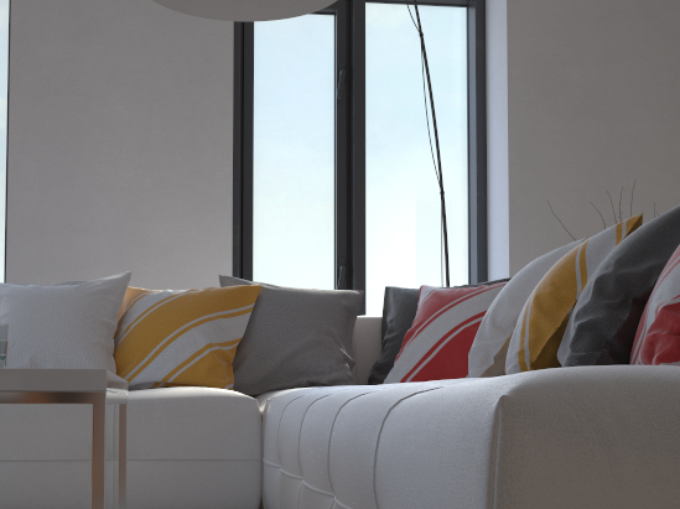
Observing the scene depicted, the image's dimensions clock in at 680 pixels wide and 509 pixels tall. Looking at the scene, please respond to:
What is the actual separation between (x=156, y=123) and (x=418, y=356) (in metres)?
2.00

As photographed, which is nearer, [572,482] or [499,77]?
[572,482]

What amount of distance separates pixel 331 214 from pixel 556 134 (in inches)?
45.8

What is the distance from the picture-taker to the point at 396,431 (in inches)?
54.0

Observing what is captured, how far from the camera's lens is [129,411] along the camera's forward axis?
9.98ft

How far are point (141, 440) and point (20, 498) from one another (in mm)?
365

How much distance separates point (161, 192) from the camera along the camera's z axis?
4978 mm

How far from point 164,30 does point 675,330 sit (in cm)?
366

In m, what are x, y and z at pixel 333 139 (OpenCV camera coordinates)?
(-0.03, -0.58, 5.62)

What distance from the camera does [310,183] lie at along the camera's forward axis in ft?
18.3

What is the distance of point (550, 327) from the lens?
263 cm

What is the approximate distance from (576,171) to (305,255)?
1374 millimetres

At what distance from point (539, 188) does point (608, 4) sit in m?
0.98

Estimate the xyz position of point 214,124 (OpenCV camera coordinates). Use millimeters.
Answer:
(-573, -591, 5058)

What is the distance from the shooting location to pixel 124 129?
4988mm

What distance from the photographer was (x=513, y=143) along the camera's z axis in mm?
5278

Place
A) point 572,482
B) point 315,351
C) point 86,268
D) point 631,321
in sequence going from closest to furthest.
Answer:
1. point 572,482
2. point 631,321
3. point 315,351
4. point 86,268

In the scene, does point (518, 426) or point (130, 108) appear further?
point (130, 108)

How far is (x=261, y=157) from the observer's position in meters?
5.55

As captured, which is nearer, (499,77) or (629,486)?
(629,486)

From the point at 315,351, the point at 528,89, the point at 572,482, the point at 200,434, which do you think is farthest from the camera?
the point at 528,89

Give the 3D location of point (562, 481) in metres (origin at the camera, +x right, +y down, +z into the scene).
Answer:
(0.20, 0.21, 0.99)

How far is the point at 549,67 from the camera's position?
17.6 feet
